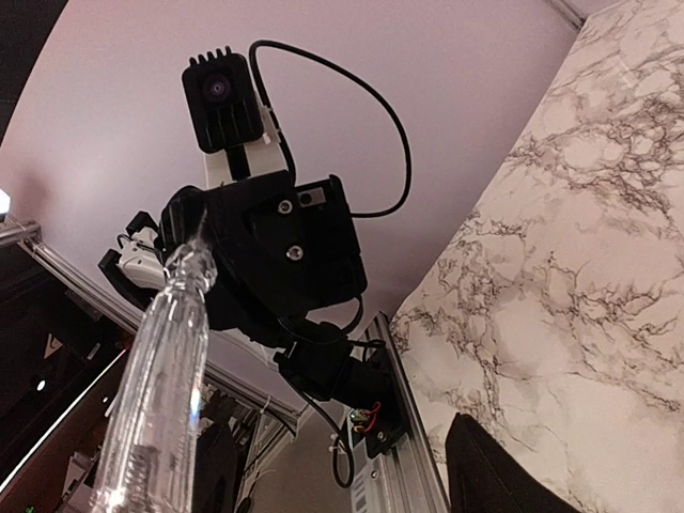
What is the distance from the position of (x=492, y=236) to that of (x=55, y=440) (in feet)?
17.708

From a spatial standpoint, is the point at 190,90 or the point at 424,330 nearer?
the point at 190,90

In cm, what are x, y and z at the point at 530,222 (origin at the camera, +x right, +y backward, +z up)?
(23.0, -38.8, 3.6)

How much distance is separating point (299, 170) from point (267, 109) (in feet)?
1.415

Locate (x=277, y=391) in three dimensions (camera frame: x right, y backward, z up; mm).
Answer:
(-117, -723, -286)

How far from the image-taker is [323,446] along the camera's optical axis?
0.532 meters

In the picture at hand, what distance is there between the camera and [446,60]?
57.6 centimetres

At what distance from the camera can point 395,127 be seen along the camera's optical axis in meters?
0.603

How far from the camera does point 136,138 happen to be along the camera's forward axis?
1.964ft

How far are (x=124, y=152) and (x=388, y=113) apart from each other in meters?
0.493

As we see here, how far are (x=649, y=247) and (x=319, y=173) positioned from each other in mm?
506

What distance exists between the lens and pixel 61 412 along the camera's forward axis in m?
3.667

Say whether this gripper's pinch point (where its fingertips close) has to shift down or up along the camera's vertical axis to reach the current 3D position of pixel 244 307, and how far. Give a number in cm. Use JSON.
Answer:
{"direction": "up", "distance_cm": 2.9}

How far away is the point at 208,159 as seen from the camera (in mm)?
190

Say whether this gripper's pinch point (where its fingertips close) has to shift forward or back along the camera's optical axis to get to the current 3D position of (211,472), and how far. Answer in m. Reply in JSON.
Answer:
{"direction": "back", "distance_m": 0.021}

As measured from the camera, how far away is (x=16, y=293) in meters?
2.504

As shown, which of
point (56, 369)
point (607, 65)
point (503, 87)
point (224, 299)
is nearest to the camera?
point (224, 299)

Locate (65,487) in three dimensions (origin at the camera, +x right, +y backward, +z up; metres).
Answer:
(-2.365, -2.182, -2.062)

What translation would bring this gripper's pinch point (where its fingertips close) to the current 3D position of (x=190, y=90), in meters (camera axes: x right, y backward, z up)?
(-0.076, -0.075, 0.136)

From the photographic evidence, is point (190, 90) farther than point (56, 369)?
No

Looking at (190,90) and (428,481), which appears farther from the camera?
(428,481)

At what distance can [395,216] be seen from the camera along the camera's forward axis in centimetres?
63.8

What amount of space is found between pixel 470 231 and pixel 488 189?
0.081 metres

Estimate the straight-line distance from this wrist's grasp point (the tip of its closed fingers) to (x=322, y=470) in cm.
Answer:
47.1

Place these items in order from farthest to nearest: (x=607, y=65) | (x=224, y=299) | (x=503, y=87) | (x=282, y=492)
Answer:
(x=503, y=87)
(x=282, y=492)
(x=607, y=65)
(x=224, y=299)

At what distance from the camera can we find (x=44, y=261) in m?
0.630

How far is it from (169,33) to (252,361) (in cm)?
65.9
